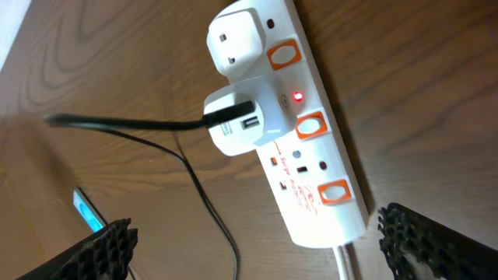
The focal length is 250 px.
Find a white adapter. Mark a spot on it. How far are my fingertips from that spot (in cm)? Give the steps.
Where the fingertips would meet: at (246, 231), depth: about 9.5 cm
White adapter: at (244, 133), depth: about 17.7 cm
Forward = object depth - fingertip depth = 17.7 - 9.5 = 8.2 cm
Right of the fingertips: about -0.1 cm
Down from the fingertips: about -3.9 cm
Total distance = sqrt(forward^2 + right^2 + down^2) = sqrt(8.2^2 + (-0.1)^2 + (-3.9)^2) = 9.1 cm
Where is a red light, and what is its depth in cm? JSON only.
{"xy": [298, 96], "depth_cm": 18.4}
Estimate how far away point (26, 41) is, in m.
0.471
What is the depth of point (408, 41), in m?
0.161
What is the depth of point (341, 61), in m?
0.183
